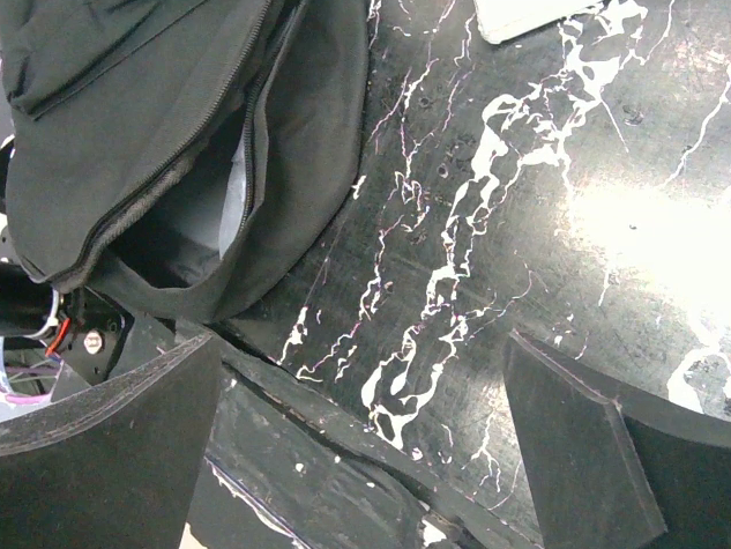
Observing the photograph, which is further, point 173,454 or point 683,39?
point 683,39

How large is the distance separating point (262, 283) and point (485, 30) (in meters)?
0.205

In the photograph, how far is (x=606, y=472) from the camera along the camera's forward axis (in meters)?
0.085

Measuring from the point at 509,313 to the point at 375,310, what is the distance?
3.24 inches

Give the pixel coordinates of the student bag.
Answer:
[144,124]

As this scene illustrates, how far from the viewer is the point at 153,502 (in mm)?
101

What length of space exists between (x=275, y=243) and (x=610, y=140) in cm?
20.6

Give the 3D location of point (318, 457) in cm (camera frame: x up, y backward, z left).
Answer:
(-12.0, -32.9, 3.1)

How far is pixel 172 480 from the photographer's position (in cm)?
11.2

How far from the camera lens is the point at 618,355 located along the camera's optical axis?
0.834 feet

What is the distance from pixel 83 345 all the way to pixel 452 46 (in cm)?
37.3

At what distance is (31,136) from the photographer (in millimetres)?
394

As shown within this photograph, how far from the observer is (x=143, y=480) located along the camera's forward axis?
9.7 centimetres

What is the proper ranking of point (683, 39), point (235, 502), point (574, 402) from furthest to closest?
point (235, 502)
point (683, 39)
point (574, 402)

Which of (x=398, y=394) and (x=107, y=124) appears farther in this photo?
(x=107, y=124)

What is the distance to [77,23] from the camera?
1.234 feet

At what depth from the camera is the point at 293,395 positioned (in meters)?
0.340

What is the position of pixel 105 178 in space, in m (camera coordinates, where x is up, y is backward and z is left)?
(0.064, -0.334, 0.174)
